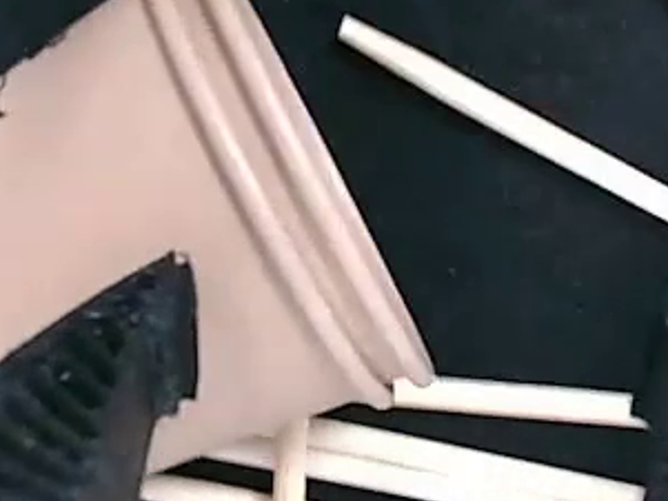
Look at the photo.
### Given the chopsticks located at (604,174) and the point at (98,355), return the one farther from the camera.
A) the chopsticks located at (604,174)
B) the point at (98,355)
A)

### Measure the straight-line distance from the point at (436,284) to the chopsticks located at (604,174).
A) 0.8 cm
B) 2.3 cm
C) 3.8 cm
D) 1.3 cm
C)

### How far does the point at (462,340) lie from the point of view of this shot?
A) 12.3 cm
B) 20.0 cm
B)

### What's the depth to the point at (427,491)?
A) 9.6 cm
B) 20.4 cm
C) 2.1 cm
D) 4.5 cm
B)

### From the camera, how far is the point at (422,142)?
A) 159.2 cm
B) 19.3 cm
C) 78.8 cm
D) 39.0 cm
B)

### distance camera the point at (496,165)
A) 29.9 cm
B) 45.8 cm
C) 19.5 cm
C)

